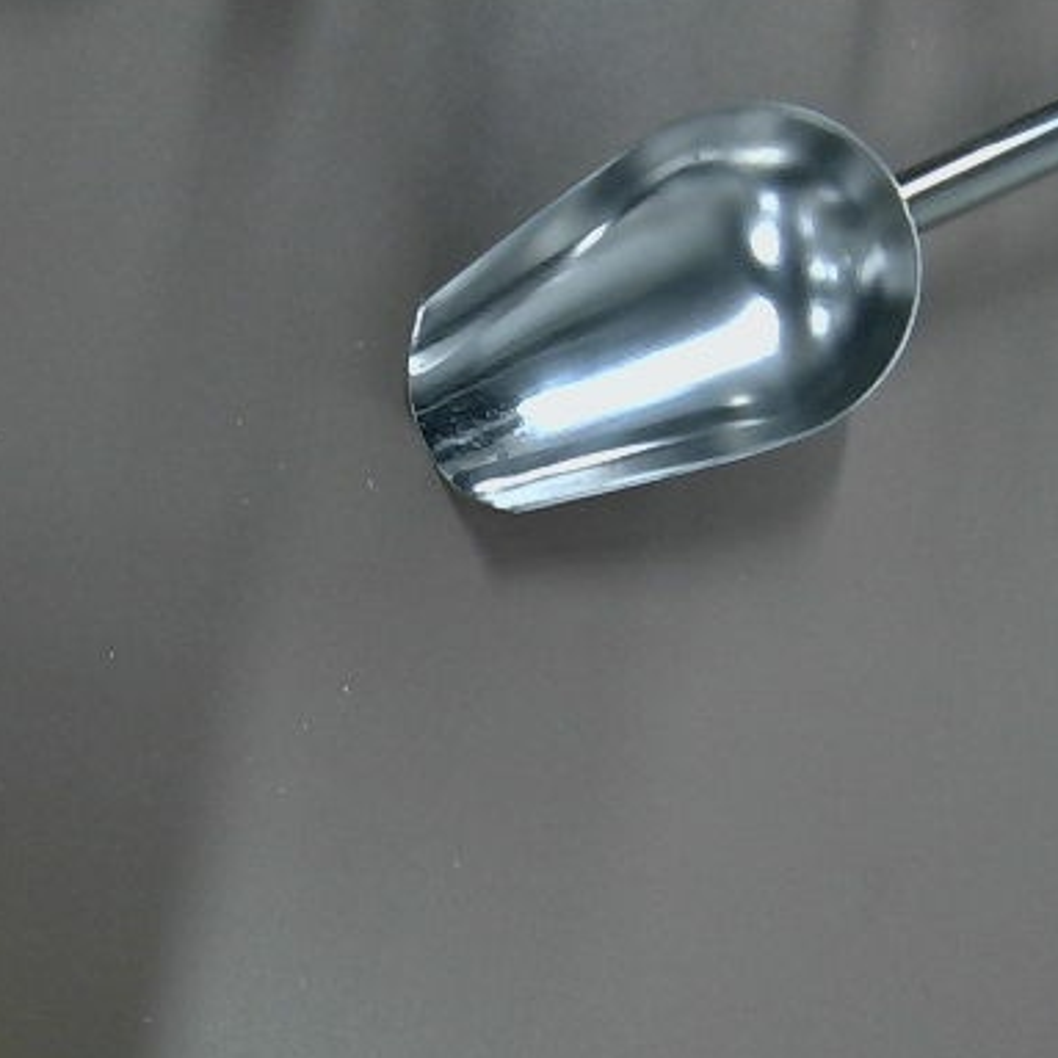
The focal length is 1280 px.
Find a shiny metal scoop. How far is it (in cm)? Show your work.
Location: (711, 299)
Edges: (768, 105), (865, 393)
Span in the image = √((865 - 768)² + (393 - 105)²) = 304 px
Actual span ≈ 8.7 cm
Depth = focal length · actual span / span in the image = 1280 · 8.7 / 304 = 36.6 cm
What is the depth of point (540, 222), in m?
0.371
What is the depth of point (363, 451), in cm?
38.9
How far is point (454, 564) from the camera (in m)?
0.387
